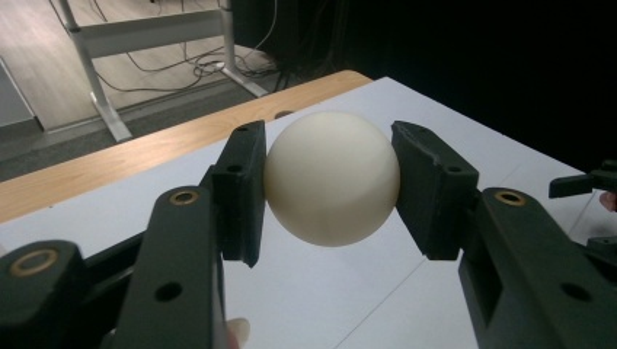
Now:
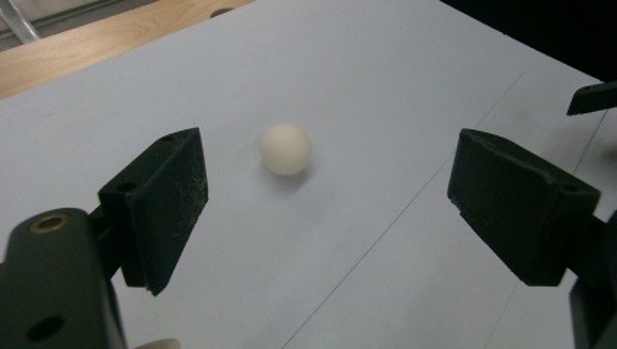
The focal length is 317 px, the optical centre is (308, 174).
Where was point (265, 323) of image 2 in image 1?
[320, 335]
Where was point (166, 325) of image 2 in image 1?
[251, 329]
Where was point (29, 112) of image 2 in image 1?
[158, 180]
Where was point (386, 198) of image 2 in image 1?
[408, 254]
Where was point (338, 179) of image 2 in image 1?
[372, 238]
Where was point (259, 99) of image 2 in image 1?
hidden
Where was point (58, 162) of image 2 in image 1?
hidden
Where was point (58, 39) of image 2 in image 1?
[170, 132]
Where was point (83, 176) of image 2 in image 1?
hidden
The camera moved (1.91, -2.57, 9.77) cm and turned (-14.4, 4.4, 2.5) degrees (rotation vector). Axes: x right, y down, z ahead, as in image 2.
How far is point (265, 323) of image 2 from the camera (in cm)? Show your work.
In image 1: (320, 335)
Lens distortion: small
With the camera's turn undone = (320, 335) rotated by (14.4, -4.4, -2.5) degrees = (300, 244)
Shift in y = 244 - 323 = -79 px
Pixels from centre = 244 - 174 = 70 px
Depth = (focal length * move down - pixels from centre * move ahead) / shift = (317 * (-2.57) - 70 * 9.77) / (-79) = (-814.69 - 683.9) / (-79) = -1498.59 / (-79) = 19.0 cm
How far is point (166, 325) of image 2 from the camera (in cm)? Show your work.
In image 1: (251, 329)
Lens distortion: small
With the camera's turn undone = (251, 329) rotated by (14.4, -4.4, -2.5) degrees = (236, 244)
Shift in y = 244 - 325 = -81 px
Pixels from centre = 244 - 174 = 70 px
Depth = (focal length * move down - pixels from centre * move ahead) / shift = (317 * (-2.57) - 70 * 9.77) / (-81) = (-814.69 - 683.9) / (-81) = -1498.59 / (-81) = 18.5 cm
